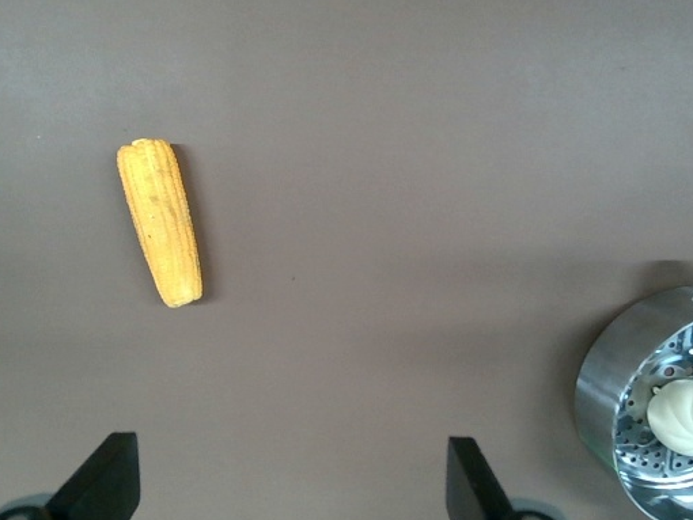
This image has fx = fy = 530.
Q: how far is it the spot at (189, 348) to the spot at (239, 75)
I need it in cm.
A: 27.5
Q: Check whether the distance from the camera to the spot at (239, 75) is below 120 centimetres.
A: yes
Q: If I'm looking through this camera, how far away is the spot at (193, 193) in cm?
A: 50.4
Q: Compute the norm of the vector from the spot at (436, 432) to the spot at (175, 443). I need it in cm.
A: 28.1
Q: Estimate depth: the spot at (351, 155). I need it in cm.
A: 50.7
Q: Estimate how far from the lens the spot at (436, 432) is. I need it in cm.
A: 57.3
